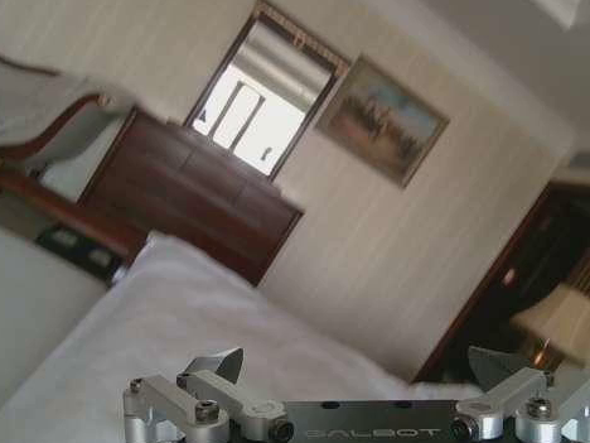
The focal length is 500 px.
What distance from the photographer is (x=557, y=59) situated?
295.2cm

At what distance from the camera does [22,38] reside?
3.181 metres

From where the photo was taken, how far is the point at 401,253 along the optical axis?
3676mm

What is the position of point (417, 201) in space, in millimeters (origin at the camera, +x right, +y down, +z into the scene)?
(911, -145, 3633)

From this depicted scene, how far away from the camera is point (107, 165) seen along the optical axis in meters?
2.914

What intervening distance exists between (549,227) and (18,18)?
381.3cm

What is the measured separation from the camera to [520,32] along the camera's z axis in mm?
2939

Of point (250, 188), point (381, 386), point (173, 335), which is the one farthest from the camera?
point (250, 188)

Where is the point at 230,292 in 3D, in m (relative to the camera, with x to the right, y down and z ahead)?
(-0.181, 0.202, 1.416)

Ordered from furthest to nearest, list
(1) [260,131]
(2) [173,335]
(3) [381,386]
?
(1) [260,131] → (3) [381,386] → (2) [173,335]

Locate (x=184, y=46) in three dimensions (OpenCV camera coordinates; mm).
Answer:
(-700, -1119, 3297)

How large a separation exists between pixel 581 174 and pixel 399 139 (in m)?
1.313

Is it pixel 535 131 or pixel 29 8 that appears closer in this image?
pixel 29 8

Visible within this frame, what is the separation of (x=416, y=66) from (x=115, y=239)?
8.750 feet

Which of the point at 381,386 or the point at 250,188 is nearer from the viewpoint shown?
the point at 381,386

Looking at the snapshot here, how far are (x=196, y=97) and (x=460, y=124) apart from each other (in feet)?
6.138

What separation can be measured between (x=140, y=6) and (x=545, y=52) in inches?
99.05

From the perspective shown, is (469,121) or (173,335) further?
(469,121)

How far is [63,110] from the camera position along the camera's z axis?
2.595 metres

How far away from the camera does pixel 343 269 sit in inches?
143.49

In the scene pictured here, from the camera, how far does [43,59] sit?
3213mm

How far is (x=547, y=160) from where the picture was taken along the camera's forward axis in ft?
12.139

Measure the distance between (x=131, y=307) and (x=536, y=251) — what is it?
3.362m
